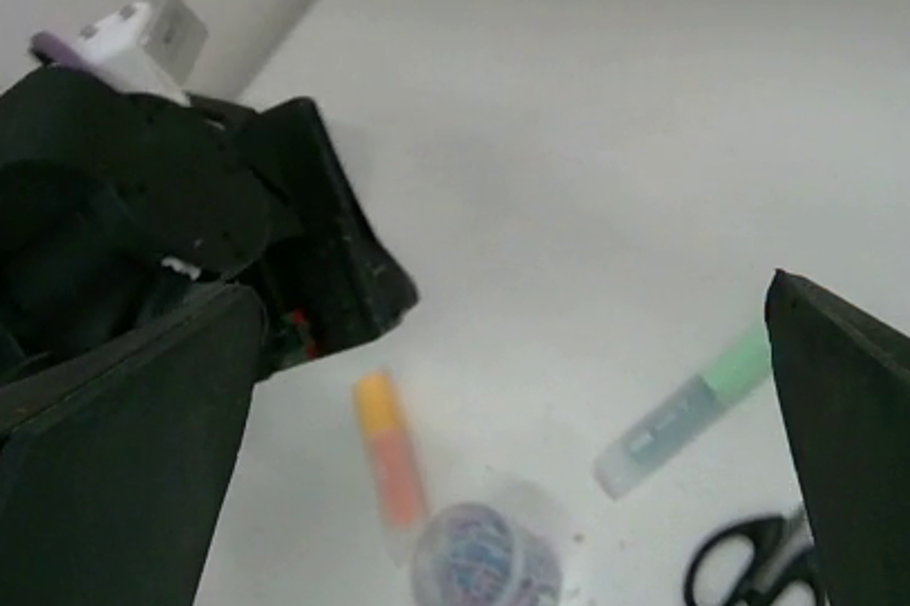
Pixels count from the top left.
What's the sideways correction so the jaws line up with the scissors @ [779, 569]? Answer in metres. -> 0.114m right
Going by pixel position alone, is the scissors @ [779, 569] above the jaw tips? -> no
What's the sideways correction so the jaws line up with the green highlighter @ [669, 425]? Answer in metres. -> 0.072m right
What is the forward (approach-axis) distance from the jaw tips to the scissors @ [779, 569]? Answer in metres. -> 0.042m
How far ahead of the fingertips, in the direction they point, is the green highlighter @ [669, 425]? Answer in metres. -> 0.118m
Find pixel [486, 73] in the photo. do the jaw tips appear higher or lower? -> lower
